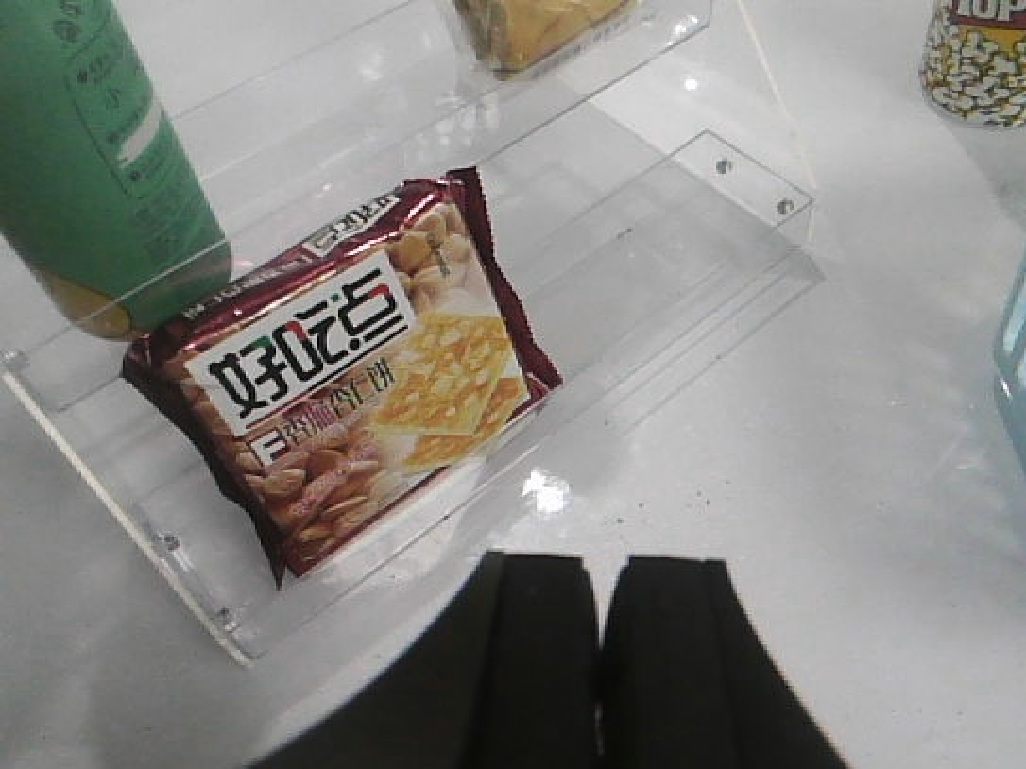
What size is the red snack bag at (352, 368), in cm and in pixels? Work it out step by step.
Real size ≈ 13.5 cm
Edges: (210, 463), (499, 271)
Size in the image = √((499 - 210)² + (463 - 271)²) = 347 px
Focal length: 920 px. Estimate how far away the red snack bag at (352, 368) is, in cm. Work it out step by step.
Distance from the camera = focal length · real size / size in the image = 920 · 13.5 / 347 = 35.8 cm
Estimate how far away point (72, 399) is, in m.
0.335
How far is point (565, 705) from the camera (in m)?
0.085
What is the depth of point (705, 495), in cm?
42.2
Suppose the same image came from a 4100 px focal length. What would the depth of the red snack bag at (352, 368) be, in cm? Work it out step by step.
Distance from the camera = focal length · real size / size in the image = 4100 · 13.5 / 347 = 159.5 cm
